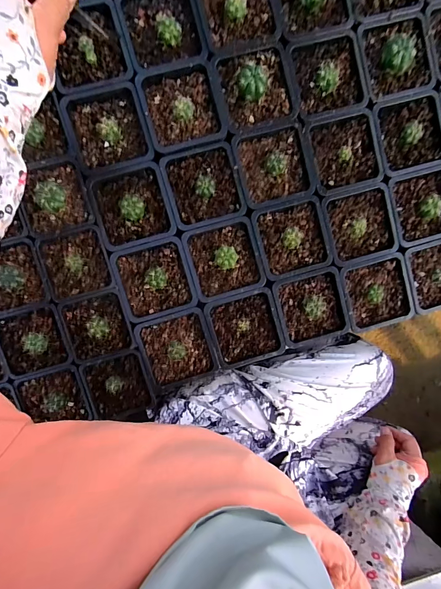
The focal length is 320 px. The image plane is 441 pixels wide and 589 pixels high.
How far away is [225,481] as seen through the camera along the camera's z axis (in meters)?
0.25

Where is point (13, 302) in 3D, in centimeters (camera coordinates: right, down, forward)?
(-27.5, 1.7, 44.2)

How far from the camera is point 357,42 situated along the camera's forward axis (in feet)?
1.60

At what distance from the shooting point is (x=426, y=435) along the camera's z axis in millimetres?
905

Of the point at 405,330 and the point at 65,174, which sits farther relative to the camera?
the point at 405,330

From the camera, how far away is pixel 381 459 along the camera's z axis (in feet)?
1.61

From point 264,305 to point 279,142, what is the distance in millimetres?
223

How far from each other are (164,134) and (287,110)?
0.17 m

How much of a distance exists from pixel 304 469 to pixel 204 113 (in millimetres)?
549

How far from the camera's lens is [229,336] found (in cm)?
46.2

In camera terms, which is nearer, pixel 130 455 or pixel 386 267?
pixel 130 455

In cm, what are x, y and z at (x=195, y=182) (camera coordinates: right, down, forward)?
(-3.3, -14.3, 47.0)

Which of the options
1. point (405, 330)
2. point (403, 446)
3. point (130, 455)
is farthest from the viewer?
point (405, 330)

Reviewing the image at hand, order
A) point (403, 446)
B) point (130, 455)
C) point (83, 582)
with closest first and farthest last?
point (83, 582) < point (130, 455) < point (403, 446)

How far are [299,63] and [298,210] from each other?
189 millimetres

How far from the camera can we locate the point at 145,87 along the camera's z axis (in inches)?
18.37

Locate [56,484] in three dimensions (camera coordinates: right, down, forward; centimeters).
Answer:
(-10.0, 11.6, 18.2)

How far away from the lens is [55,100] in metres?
0.46

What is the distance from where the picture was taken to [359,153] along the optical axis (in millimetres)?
491

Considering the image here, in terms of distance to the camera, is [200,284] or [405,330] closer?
[200,284]

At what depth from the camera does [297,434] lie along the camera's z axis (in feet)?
1.54

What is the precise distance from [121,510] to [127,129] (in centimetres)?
45.7

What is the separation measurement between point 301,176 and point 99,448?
0.42 m
